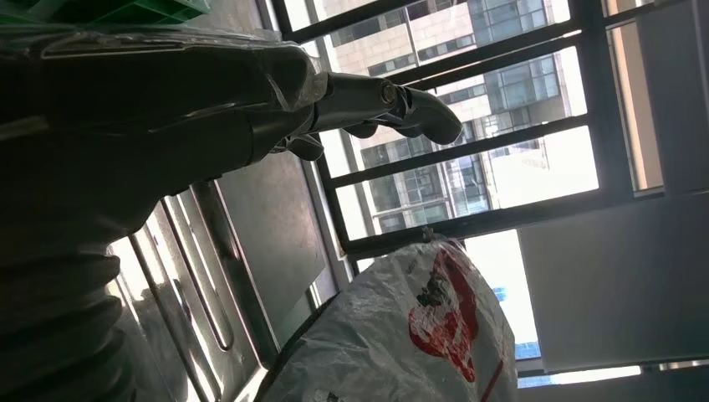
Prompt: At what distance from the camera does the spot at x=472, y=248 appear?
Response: Close to 2758 mm.

